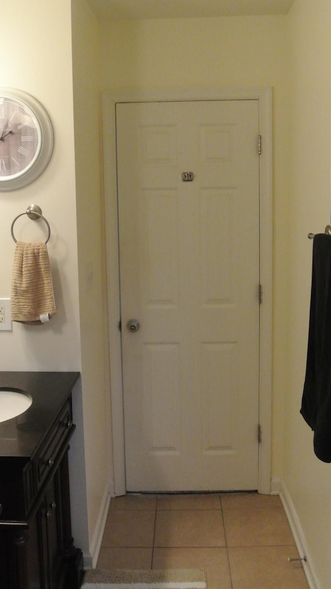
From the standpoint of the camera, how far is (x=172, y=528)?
2.51m

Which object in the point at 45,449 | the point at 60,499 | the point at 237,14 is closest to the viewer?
the point at 45,449

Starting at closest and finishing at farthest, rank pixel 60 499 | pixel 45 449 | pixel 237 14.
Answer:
pixel 45 449 < pixel 60 499 < pixel 237 14

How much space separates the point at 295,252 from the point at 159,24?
4.17 ft

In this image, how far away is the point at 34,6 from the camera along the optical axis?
6.13ft

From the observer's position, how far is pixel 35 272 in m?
1.89

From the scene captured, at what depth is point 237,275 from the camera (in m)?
2.58

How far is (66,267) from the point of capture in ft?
6.54

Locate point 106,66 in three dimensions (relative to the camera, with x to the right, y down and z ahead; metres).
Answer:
(-0.29, -1.11, 2.46)

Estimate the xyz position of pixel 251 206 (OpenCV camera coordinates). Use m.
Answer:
(0.42, -0.44, 2.53)

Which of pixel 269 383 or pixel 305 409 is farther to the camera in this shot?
pixel 269 383

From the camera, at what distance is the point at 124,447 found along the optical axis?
8.98 feet

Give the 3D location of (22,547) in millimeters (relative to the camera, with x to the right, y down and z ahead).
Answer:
(-407, 718, 1485)

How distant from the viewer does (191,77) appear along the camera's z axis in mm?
2458

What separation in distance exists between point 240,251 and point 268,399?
2.54ft

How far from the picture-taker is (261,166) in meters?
2.49

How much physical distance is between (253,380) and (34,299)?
50.6 inches

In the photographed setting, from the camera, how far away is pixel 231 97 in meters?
2.46

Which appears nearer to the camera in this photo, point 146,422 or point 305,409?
point 305,409

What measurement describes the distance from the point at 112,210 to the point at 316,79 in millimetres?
1092

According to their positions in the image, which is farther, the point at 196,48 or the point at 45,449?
the point at 196,48

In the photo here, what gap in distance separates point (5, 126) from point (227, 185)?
1101mm

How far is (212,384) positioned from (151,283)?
606 millimetres
